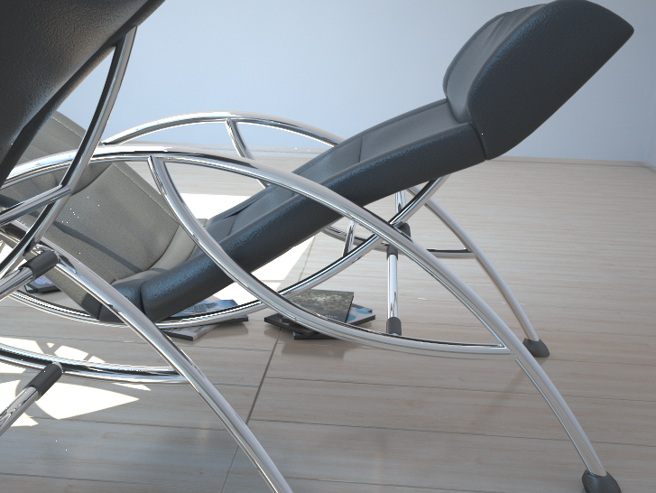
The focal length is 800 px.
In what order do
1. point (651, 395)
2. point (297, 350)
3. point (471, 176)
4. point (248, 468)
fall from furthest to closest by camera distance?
point (471, 176) → point (297, 350) → point (651, 395) → point (248, 468)

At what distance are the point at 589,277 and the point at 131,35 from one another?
2.42 m

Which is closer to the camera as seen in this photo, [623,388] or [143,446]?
[143,446]

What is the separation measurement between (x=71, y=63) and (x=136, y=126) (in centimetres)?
131

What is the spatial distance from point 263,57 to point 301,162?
97 centimetres

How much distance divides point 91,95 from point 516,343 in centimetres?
551

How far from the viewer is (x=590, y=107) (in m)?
6.14

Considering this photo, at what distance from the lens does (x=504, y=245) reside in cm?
364

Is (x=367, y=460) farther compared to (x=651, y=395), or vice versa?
(x=651, y=395)

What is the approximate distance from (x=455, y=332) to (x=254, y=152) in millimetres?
4068

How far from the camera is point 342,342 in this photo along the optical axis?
2.39m

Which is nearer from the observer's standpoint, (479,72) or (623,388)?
(479,72)

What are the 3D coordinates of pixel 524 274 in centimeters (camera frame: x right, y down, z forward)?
(78, 11, 318)

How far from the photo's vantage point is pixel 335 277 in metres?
3.05

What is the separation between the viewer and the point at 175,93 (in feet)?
20.8

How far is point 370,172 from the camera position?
60.5 inches

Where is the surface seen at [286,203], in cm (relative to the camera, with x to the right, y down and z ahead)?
(-8, -8, 159)

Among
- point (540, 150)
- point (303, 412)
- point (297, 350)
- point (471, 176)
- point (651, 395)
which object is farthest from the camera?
point (540, 150)

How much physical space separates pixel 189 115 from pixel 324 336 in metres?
0.76

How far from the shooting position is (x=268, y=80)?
626 cm

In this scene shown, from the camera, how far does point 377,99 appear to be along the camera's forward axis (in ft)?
20.5

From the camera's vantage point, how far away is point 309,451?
174 cm

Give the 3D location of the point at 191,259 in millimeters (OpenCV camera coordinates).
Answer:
(-279, 27, 1634)
